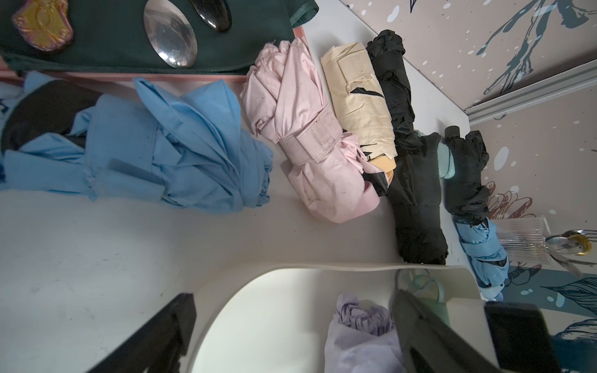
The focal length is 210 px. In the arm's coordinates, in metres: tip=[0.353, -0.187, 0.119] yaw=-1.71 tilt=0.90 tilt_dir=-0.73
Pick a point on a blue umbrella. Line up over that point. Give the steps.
Blue umbrella: at (161, 152)
Where the gripper would land: (224, 271)
Offset right in the picture ≈ -0.058 m
Offset up in the picture ≈ 0.072 m
Picture right, in the arm's axes = (cos(yaw), sin(yaw)) = (cos(-1.71), sin(-1.71)) = (-0.139, -0.990)
Picture up, in the arm's axes = (-sin(yaw), cos(yaw)) = (0.990, -0.139)
Move = offset right × picture right + offset up × picture up = -0.058 × (-0.139, -0.990) + 0.072 × (0.990, -0.139) = (0.079, 0.047) m
New position = tip + move = (0.353, -0.187) + (0.079, 0.047) = (0.432, -0.140) m
Length of the move = √(0.079² + 0.047²) = 0.092 m
Already lined up (within 0.02 m)? 0.092 ≥ 0.02, so no
